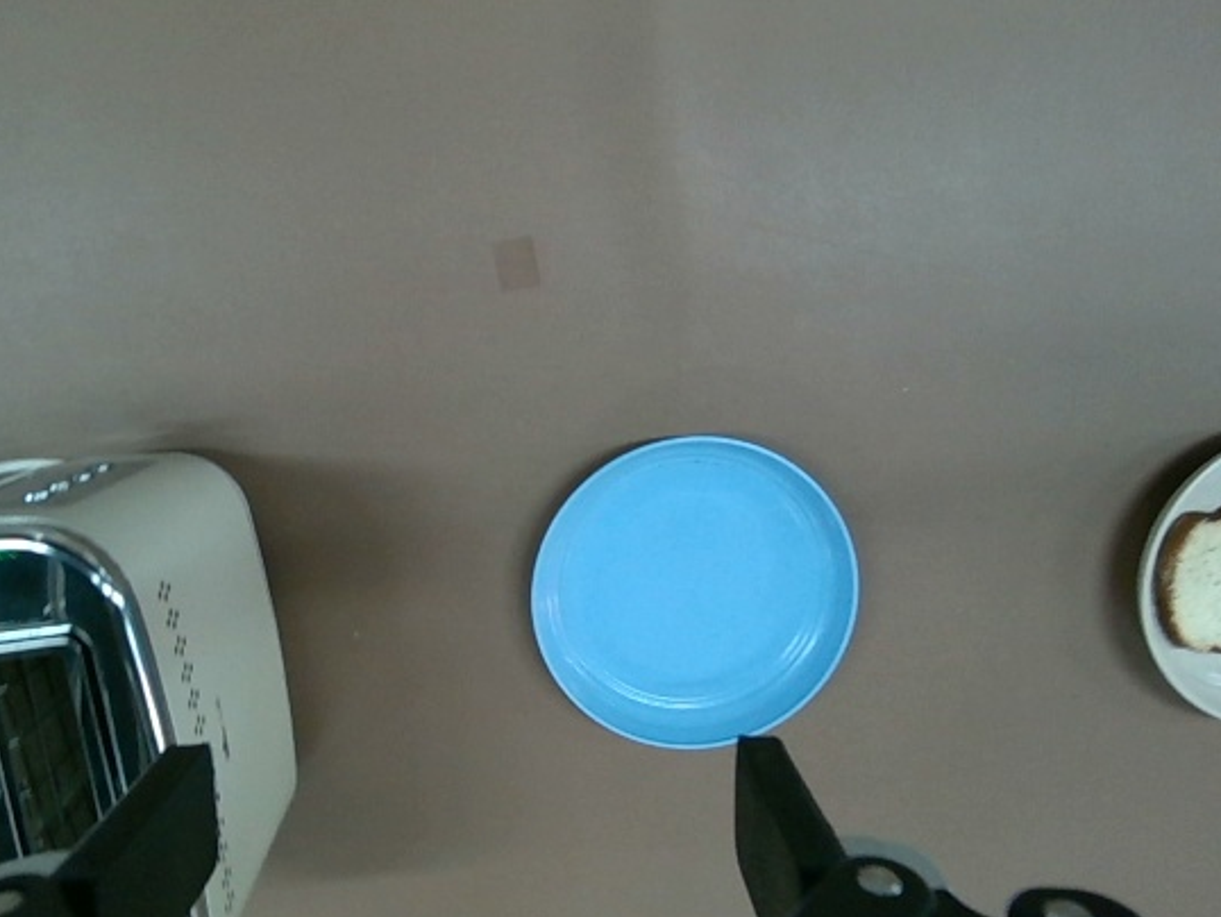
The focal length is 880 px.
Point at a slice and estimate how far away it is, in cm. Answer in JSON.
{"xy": [1208, 548], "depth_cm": 54.1}
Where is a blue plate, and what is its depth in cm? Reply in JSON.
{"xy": [695, 582], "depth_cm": 54.6}
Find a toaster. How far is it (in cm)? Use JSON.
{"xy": [85, 609], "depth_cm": 35.8}
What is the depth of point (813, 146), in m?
0.513
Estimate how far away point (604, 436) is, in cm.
53.7
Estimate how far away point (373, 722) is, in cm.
56.3
